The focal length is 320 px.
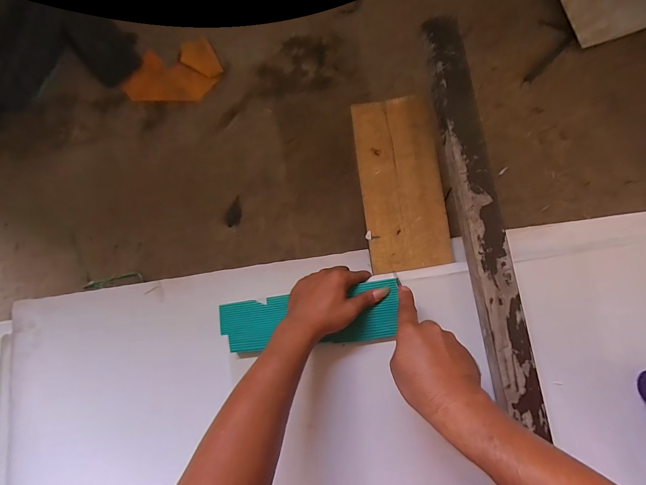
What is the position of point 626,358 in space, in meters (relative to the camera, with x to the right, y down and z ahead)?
(0.440, 0.167, 0.460)

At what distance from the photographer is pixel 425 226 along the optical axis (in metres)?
0.500

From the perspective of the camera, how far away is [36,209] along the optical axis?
2.178 feet

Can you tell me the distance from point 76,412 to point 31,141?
1.872 feet

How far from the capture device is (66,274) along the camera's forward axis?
66.3 cm

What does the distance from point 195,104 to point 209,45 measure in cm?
13.1

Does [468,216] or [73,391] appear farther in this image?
[73,391]

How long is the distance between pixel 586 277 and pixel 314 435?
1.545 feet

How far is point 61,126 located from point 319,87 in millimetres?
566

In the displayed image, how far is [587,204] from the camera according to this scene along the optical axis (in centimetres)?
55.0

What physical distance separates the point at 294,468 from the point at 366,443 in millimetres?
117

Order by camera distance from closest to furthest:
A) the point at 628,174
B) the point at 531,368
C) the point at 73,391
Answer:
the point at 531,368
the point at 628,174
the point at 73,391

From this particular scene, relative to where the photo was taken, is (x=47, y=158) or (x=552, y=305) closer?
(x=552, y=305)

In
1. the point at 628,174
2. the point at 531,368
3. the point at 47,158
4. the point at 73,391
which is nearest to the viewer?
the point at 531,368

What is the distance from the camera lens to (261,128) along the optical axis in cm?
64.3

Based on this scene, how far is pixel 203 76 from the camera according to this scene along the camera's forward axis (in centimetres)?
66.6

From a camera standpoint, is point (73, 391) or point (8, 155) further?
point (8, 155)

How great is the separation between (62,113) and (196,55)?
31.9 centimetres

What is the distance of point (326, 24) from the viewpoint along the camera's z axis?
2.154 ft

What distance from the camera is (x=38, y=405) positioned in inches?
22.88

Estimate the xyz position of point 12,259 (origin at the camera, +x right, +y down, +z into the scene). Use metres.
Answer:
(-0.657, 0.036, 0.670)

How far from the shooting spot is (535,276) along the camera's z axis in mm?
473

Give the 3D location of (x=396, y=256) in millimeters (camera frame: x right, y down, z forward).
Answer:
(116, 22, 500)
